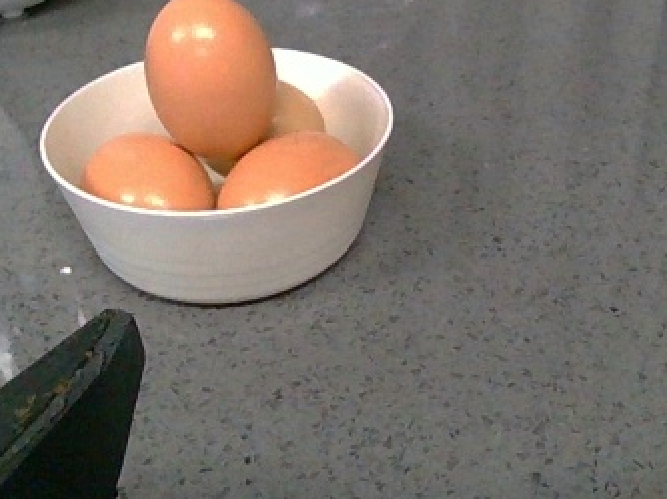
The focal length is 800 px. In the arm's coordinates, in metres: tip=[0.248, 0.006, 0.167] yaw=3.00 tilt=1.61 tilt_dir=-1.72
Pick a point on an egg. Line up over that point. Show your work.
Egg: at (211, 77)
Going straight down, the gripper lands: below the image
Error right in the image ≈ -0.063 m
Error up in the image ≈ 0.157 m
Image right, in the arm's axes = (cos(yaw), sin(yaw)) = (cos(3.00), sin(3.00)) = (-0.990, 0.141)
Image up, in the arm's axes = (-sin(yaw), cos(yaw)) = (-0.141, -0.990)
Move = error right × image right + error up × image up = -0.063 × (-0.990, 0.141) + 0.157 × (-0.141, -0.990) = (0.040, -0.164) m
Goal = tip + move = (0.248, 0.006) + (0.040, -0.164) = (0.288, -0.158) m
Distance to move = √(0.040² + (-0.164)²) = 0.169 m
Already lined up (within 0.02 m)? 0.169 ≥ 0.02, so no
